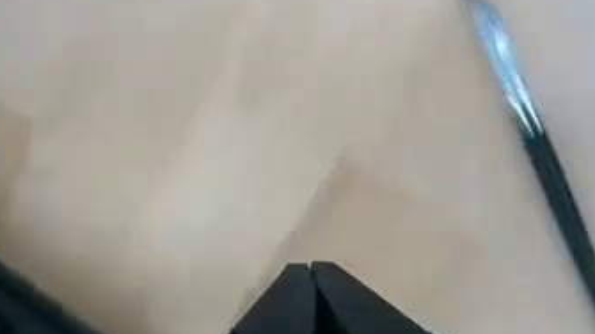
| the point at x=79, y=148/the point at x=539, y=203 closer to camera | point at x=539, y=203 |
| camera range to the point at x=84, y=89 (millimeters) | 172 |
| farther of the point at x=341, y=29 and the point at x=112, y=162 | point at x=112, y=162 |
